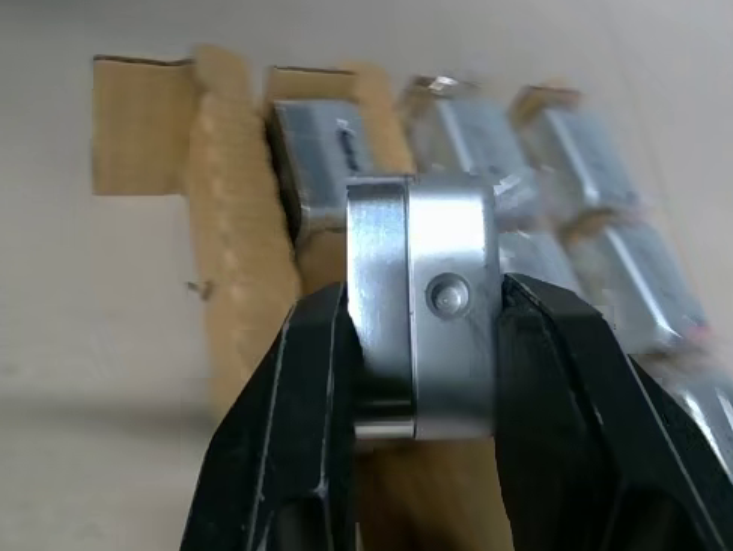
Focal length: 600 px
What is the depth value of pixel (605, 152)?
20.5 centimetres.
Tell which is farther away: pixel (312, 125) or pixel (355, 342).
Pixel (312, 125).
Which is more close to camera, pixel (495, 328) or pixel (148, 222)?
Pixel (495, 328).
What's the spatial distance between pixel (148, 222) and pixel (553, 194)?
13.3 centimetres.
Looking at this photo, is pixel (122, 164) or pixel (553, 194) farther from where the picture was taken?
Pixel (553, 194).
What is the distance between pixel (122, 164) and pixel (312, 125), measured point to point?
5.4 centimetres.
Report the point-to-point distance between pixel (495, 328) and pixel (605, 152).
14.4 centimetres.
